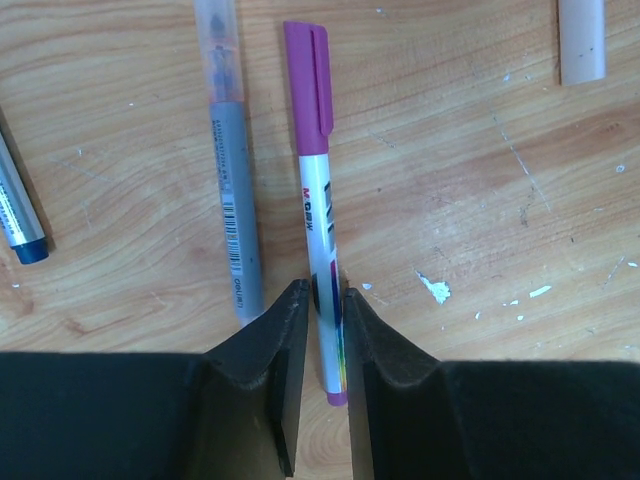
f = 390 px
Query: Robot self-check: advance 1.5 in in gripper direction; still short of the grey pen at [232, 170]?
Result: no
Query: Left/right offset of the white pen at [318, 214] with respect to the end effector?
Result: 0.1 in to the left
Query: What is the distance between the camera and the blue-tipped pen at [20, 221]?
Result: 5.2 in
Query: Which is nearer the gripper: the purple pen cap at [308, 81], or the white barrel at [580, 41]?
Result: the purple pen cap
